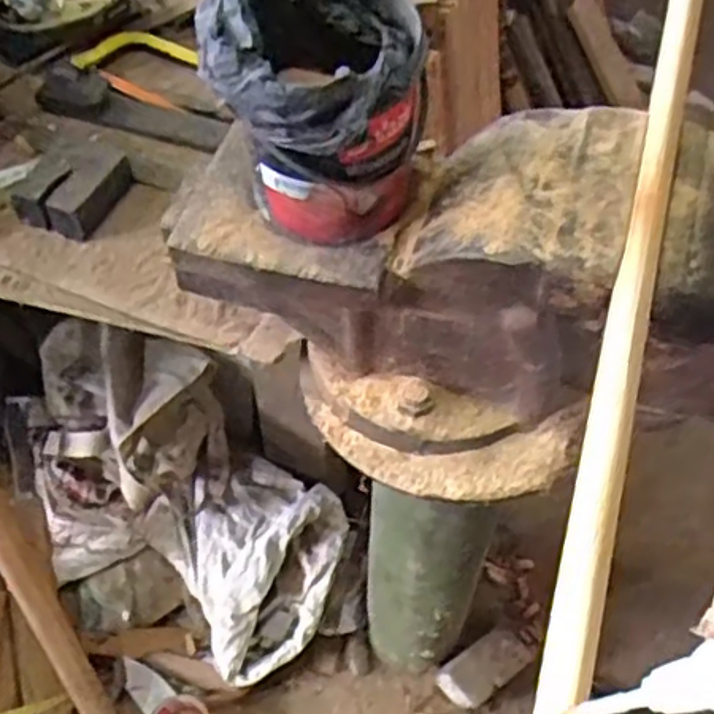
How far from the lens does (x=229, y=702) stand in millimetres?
1259

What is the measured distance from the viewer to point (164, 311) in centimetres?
77.4

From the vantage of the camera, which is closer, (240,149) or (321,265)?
(321,265)

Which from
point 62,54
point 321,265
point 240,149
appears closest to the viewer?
point 321,265

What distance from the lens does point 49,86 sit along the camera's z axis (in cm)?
92.2

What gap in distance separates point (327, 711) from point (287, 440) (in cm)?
42.0

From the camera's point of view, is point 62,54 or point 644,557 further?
point 644,557

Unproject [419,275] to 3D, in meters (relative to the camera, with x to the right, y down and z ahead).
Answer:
(0.042, -0.054, 0.592)

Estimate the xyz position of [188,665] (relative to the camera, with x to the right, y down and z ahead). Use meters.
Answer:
(-0.246, 0.450, 1.267)

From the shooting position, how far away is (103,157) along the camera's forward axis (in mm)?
831

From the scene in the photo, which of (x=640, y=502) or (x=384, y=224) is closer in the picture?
(x=384, y=224)

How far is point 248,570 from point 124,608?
182 millimetres

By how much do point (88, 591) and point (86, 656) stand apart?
0.298 feet

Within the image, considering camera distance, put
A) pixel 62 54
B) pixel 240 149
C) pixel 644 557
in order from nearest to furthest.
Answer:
pixel 240 149 → pixel 62 54 → pixel 644 557

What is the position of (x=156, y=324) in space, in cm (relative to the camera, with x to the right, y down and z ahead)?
(-17.1, -2.7, 76.7)

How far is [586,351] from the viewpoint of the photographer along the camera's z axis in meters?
0.642

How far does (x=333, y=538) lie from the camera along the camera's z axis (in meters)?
1.183

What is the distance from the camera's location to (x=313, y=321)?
666mm

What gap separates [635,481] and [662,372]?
0.952m

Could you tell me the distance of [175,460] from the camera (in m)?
1.090

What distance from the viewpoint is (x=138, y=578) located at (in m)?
1.213

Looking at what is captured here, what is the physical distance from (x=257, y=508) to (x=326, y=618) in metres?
0.177

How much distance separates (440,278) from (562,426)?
0.555 feet
